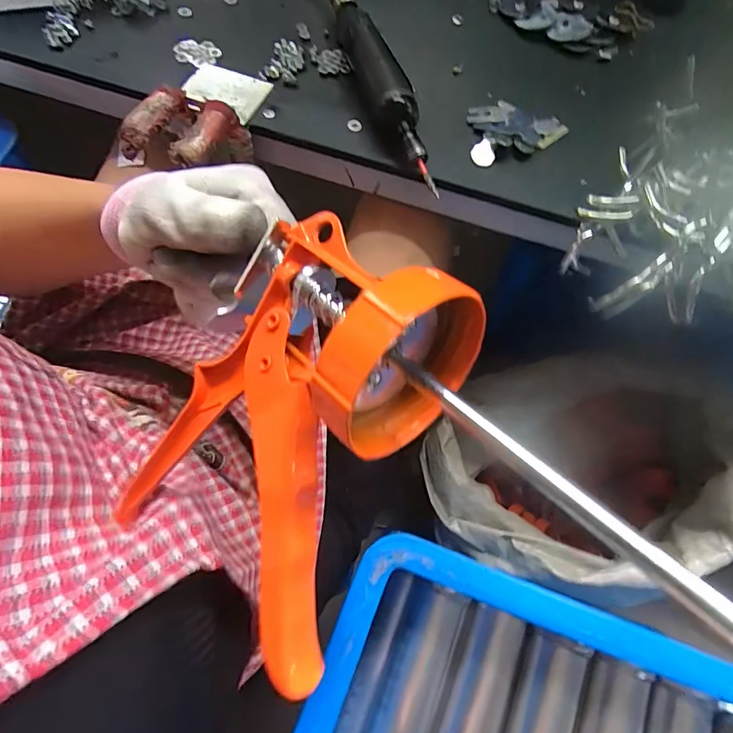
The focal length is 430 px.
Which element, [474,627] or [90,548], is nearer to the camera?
[90,548]

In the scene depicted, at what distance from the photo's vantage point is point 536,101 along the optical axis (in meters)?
0.385

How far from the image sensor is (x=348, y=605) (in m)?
0.347

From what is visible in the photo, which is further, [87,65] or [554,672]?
[87,65]

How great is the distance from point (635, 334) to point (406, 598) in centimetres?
42.7

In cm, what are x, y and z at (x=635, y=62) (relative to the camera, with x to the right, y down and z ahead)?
(27.2, -30.7, 38.8)

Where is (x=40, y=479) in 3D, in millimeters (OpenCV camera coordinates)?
(-136, 46, 204)

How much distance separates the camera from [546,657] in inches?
15.62

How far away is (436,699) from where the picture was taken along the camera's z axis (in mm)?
418

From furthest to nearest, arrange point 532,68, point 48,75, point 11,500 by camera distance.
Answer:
point 48,75 > point 532,68 > point 11,500

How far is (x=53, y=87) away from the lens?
46.9 centimetres

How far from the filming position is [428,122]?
1.280 feet

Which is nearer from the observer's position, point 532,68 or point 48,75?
point 532,68

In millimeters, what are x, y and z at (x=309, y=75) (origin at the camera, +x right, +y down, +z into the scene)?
(-52, -289, 421)

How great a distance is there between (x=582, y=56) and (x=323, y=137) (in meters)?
0.279

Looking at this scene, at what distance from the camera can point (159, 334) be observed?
41.9 cm

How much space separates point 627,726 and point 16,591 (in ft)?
1.565

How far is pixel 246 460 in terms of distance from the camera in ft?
1.107

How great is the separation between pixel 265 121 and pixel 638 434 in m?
0.671

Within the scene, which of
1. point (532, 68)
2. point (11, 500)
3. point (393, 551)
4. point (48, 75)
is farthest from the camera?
point (48, 75)

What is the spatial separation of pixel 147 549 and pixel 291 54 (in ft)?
1.463

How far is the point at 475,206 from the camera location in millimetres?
388

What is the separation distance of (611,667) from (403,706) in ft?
0.654
